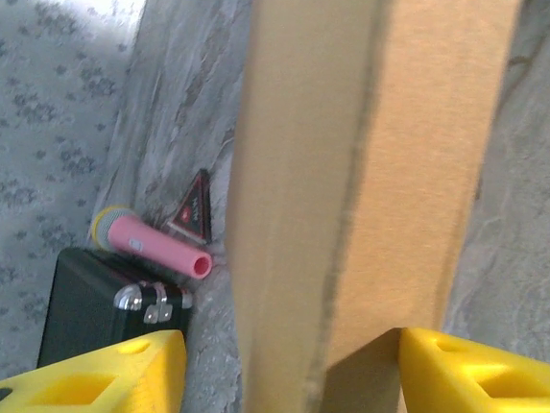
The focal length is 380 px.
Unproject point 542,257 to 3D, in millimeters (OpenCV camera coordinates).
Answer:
(107, 21, 147)

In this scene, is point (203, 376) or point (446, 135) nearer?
point (446, 135)

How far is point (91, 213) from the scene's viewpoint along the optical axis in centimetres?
57.6

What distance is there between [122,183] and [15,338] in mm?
302

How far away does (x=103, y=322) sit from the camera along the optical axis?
29.3 cm

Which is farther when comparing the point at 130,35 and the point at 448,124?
the point at 130,35

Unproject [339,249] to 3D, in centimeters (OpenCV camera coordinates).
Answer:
(1.4, 0.9, 7.9)

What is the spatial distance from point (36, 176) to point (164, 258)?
0.31 meters

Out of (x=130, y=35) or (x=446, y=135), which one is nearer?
(x=446, y=135)

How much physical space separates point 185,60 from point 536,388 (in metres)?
0.42

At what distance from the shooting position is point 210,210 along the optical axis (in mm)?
328

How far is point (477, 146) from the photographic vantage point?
77 mm

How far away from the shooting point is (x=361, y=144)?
0.07 meters

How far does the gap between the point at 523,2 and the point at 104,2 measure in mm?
515

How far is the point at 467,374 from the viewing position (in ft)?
0.22

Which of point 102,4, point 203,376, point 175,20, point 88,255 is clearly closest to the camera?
point 203,376

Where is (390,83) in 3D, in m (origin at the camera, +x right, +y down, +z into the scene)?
(0.022, -0.024, 0.071)

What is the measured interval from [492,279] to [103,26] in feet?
1.82

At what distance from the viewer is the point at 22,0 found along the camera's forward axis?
45.7 cm

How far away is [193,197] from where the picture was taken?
1.113 feet

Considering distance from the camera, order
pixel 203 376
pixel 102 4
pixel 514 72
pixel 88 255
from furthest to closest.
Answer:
pixel 102 4 > pixel 88 255 > pixel 203 376 > pixel 514 72

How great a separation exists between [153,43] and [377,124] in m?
0.49

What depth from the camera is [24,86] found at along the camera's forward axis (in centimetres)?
48.2
